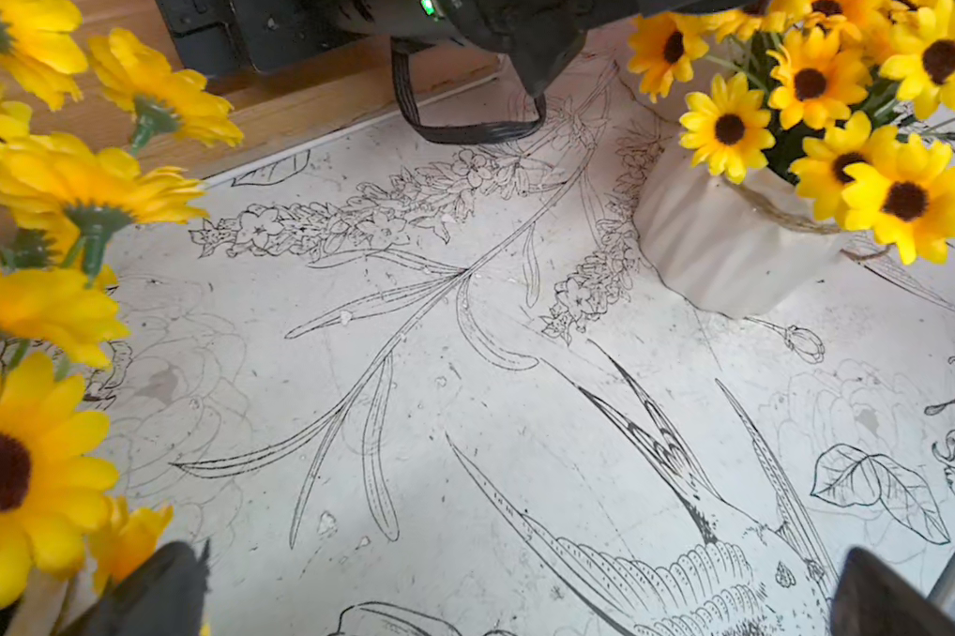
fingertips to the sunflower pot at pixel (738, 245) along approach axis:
184 millimeters
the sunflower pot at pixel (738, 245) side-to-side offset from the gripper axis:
97 millimeters right
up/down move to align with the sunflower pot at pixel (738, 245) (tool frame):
47 millimeters down
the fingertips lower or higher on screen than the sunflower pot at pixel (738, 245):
lower
